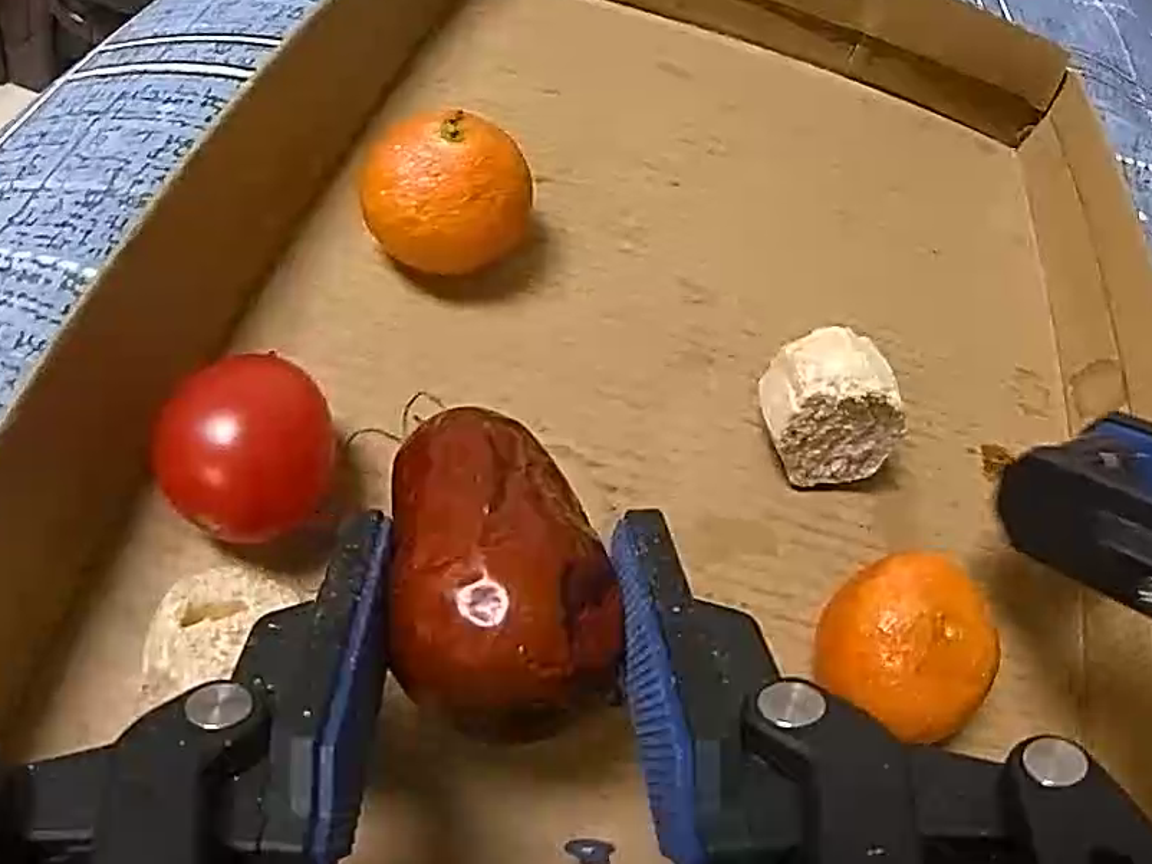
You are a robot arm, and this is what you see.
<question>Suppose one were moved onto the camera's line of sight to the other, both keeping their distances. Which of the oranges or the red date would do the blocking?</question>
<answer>the red date</answer>
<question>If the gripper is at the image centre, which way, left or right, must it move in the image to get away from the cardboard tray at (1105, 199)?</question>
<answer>left</answer>
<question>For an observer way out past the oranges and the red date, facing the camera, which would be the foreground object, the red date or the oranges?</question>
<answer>the oranges</answer>
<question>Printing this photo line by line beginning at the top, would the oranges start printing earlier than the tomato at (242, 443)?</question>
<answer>yes</answer>
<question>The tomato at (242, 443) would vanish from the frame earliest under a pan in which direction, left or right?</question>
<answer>right</answer>
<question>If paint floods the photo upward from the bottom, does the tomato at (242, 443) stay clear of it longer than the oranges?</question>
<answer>no</answer>
